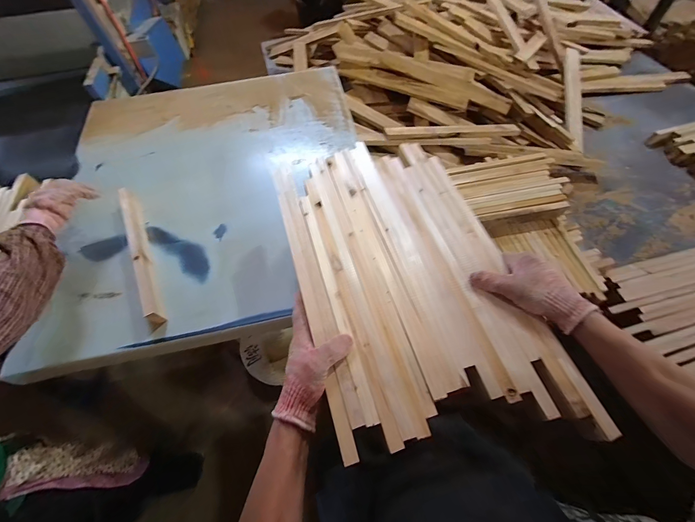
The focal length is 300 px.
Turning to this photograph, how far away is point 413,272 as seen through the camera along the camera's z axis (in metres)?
0.489

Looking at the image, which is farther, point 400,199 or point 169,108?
point 169,108

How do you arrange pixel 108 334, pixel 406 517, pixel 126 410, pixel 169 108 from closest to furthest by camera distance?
pixel 406 517 < pixel 108 334 < pixel 169 108 < pixel 126 410

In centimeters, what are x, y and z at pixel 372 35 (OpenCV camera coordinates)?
(9.5, -86.2, 116.0)

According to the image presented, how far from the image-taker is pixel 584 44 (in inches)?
52.18

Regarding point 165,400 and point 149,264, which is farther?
point 165,400

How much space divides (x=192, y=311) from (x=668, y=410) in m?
0.765

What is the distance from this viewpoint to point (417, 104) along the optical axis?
1.073 meters

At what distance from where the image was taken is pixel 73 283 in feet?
2.269

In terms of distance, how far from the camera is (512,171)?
0.855 metres

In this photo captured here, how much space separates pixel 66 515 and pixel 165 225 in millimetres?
667

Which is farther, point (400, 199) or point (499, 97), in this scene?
point (499, 97)

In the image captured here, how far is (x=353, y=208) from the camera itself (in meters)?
0.551

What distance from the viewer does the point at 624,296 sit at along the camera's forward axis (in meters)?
0.821

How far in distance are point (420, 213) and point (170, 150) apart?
0.798 m

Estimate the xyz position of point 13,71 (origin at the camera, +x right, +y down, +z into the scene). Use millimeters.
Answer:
(-1529, -868, 1385)

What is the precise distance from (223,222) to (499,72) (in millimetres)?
1094

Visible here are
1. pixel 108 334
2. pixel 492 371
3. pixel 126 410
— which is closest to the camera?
pixel 492 371

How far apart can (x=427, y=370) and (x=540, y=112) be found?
3.848 ft

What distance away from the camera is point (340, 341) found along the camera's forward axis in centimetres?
41.3

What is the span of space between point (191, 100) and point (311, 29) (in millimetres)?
650

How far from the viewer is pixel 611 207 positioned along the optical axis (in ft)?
3.395

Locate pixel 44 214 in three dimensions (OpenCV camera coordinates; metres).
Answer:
(-0.626, -0.095, 0.626)
